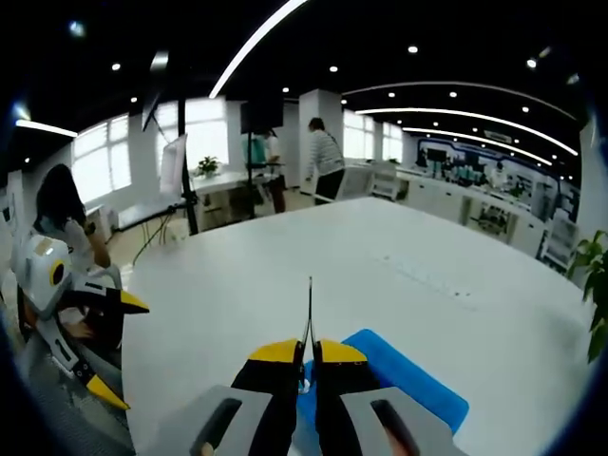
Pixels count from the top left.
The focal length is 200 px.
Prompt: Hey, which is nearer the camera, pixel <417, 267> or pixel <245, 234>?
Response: pixel <417, 267>

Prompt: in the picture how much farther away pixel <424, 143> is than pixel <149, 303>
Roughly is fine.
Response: 177 inches

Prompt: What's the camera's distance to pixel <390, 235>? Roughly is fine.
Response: 23 inches

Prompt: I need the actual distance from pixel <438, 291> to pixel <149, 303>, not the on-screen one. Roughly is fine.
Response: 23 inches

